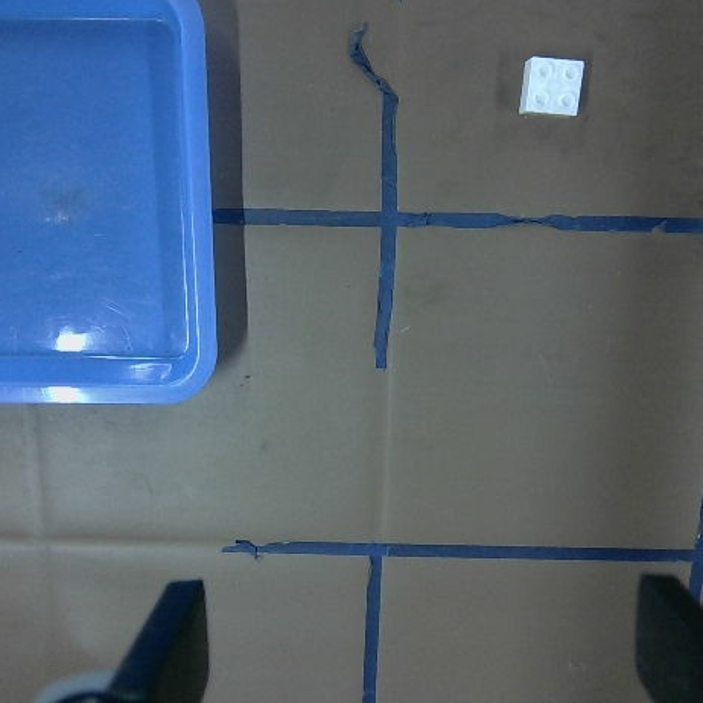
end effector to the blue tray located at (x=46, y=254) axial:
0.322 meters.
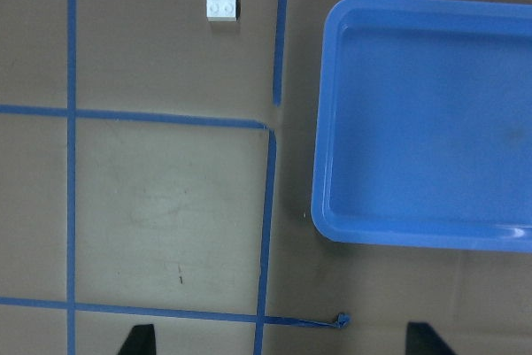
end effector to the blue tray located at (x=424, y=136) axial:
0.336 meters.
